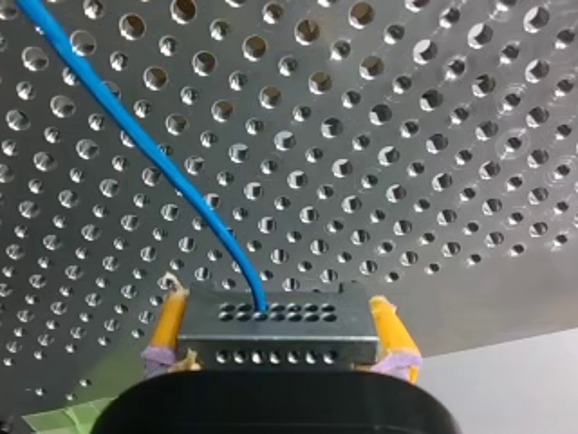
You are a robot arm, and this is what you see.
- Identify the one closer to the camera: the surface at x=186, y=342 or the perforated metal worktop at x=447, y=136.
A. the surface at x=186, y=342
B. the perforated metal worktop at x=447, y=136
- A.
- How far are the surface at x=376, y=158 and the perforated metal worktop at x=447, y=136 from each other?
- 1.2 inches
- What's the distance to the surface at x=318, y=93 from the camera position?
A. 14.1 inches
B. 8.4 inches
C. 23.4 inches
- B.
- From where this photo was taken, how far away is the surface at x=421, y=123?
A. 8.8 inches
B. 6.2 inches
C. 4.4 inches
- A.
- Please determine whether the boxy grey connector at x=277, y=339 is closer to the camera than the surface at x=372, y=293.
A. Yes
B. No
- A.
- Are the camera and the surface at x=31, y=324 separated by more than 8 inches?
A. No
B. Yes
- B.
